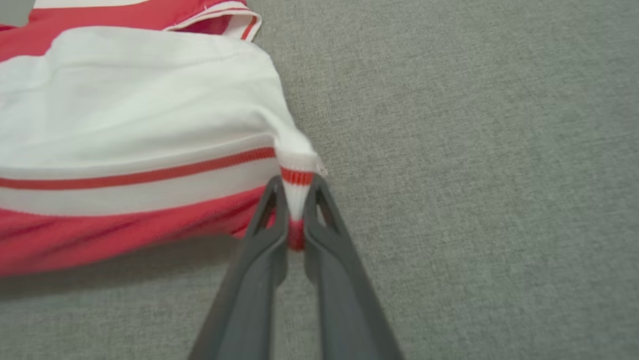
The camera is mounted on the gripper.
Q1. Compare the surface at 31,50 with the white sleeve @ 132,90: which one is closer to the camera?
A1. The white sleeve @ 132,90.

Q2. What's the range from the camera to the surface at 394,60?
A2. About 18.1 cm.

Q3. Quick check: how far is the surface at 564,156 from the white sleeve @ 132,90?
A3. About 18.2 cm.

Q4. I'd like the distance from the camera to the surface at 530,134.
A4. About 15.4 cm.

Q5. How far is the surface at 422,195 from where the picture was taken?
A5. About 14.4 cm.

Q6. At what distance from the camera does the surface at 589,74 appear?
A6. About 16.7 cm.

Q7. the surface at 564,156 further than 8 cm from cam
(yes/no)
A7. Yes.

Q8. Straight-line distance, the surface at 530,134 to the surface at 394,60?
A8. About 7.2 cm.

